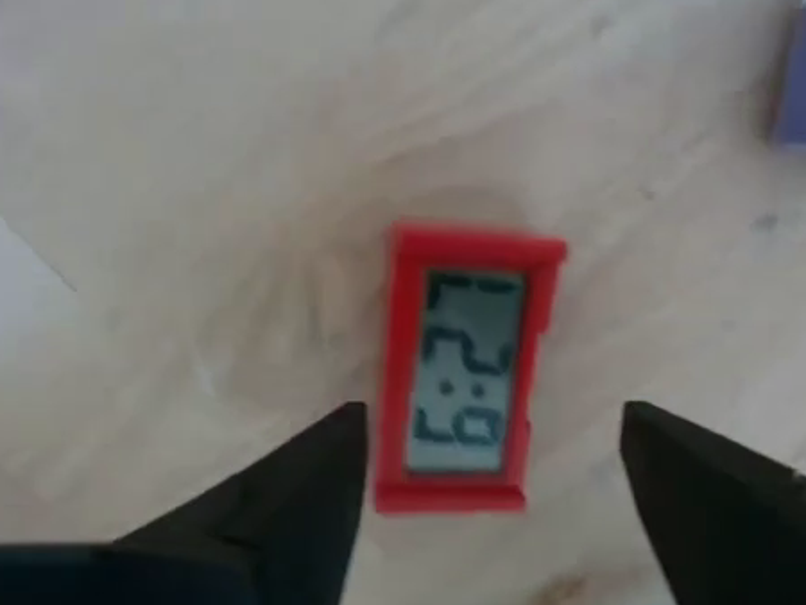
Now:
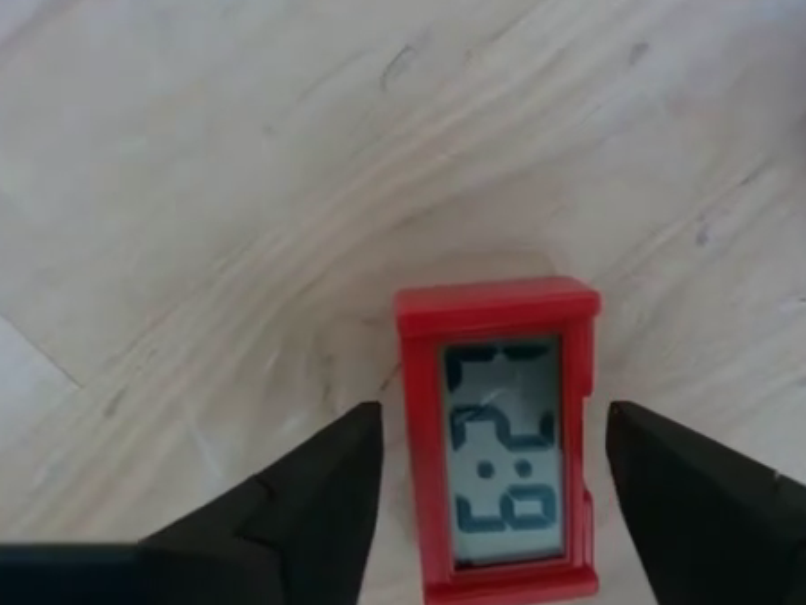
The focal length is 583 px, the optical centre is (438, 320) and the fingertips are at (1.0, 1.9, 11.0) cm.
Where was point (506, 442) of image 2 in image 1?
[468, 365]
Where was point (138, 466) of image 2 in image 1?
[137, 379]
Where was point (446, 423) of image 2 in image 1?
[420, 339]
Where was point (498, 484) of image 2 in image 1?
[455, 402]
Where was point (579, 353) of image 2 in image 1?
[542, 295]
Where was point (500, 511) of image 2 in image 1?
[452, 426]
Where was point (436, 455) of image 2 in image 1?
[406, 367]
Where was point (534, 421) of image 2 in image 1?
[495, 350]
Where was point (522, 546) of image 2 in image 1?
[466, 461]
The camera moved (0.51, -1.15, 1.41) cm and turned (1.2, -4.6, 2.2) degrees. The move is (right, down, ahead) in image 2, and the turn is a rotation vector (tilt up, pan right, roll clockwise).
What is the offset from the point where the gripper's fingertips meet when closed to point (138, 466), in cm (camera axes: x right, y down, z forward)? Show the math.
Same point in image 1: (137, 379)
Lens distortion: small
With the camera's turn undone = (137, 379) rotated by (-1.2, 4.6, -2.2) degrees = (196, 399)
Disparity in y = 399 - 466 = -67 px
Pixels from centre = 399 - 320 = 79 px
Depth = (focal length * move down - pixels from centre * move ahead) / disparity = (583 * (-1.15) - 79 * 1.41) / (-67) = (-670.45 - 111.39) / (-67) = -781.84 / (-67) = 11.7 cm
Right of the camera = (x - centre x) * depth / focal length = (138 - 438) * 11.7 / 583 = -6.0 cm
Down from the camera = (y - centre y) * depth / focal length = (466 - 320) * 11.7 / 583 = 2.9 cm
Offset = (right, down, depth) - fingertips = (-6.0, 2.9, 11.7) - (1.0, 1.9, 11.0) = (-7.0, 1.0, 0.7) cm
Between the fingers? no
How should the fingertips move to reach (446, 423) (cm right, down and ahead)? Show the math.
Same point in image 1: (420, 339)
Lens distortion: small
With the camera's turn undone = (420, 339) rotated by (-1.2, 4.6, -2.2) degrees = (468, 351)
Disparity in y = 351 - 423 = -72 px
Pixels from centre = 351 - 320 = 31 px
Depth = (focal length * move down - pixels from centre * move ahead) / disparity = (583 * (-1.15) - 31 * 1.41) / (-72) = (-670.45 - 43.71) / (-72) = -714.16 / (-72) = 9.9 cm
Right of the camera = (x - centre x) * depth / focal length = (446 - 438) * 9.9 / 583 = 0.1 cm
Down from the camera = (y - centre y) * depth / focal length = (423 - 320) * 9.9 / 583 = 1.7 cm
Offset = (right, down, depth) - fingertips = (0.1, 1.7, 9.9) - (1.0, 1.9, 11.0) = (-0.9, -0.2, -1.1) cm
Between the fingers? yes
